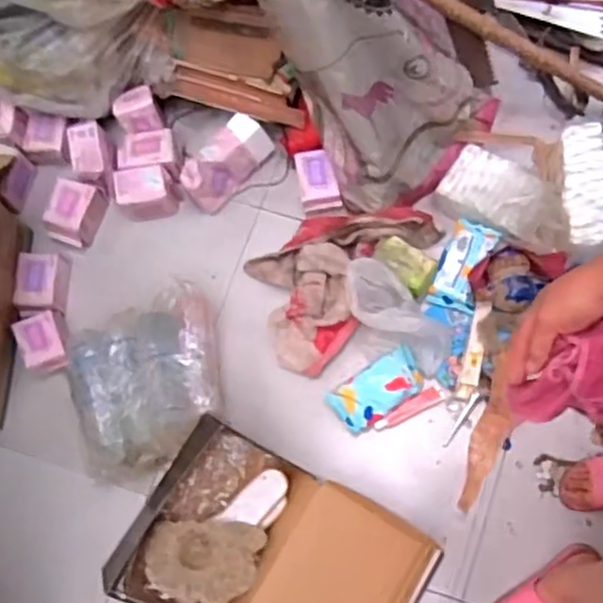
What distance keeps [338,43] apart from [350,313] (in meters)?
0.43

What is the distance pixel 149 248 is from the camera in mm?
1331

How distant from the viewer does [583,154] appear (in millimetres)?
1245

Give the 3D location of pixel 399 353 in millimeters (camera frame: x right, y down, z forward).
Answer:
(180, 96, 1245)

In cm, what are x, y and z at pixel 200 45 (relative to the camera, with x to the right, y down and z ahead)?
(-17.2, -44.4, 132.0)

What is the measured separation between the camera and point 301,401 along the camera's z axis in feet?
4.21

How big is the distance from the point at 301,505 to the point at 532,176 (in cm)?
73.0

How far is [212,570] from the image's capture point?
1101 millimetres

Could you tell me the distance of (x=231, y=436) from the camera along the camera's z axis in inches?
45.64

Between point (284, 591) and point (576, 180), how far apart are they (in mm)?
873

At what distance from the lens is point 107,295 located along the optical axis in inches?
51.01

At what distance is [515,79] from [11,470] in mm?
1260

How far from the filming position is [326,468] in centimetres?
122.2

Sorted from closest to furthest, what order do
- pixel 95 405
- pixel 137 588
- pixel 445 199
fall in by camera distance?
pixel 137 588 < pixel 95 405 < pixel 445 199

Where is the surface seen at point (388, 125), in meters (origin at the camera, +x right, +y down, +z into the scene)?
(0.157, -0.304, 1.261)

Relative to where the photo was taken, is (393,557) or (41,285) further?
(41,285)

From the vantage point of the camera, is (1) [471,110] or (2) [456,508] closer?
(2) [456,508]

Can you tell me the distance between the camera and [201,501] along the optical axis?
1.14m

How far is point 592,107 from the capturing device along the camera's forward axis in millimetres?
1357

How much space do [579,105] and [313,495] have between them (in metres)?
0.90

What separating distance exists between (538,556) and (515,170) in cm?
70.4

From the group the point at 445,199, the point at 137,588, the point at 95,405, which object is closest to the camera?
the point at 137,588

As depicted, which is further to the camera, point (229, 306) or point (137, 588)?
point (229, 306)
